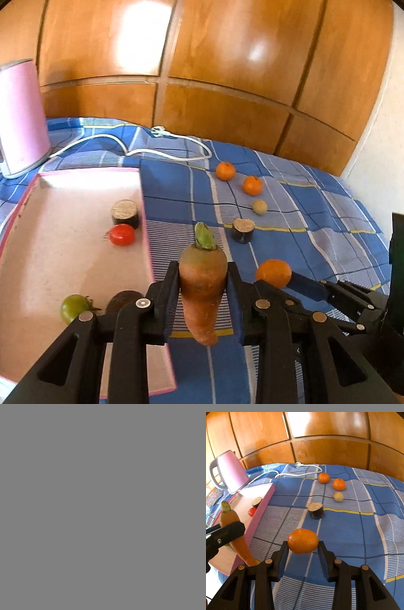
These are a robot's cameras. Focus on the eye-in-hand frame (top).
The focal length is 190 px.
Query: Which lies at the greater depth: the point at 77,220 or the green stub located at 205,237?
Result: the point at 77,220
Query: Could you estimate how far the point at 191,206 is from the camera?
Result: 0.297 meters
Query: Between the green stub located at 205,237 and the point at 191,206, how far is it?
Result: 0.187 meters
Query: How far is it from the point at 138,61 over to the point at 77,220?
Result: 0.404 meters
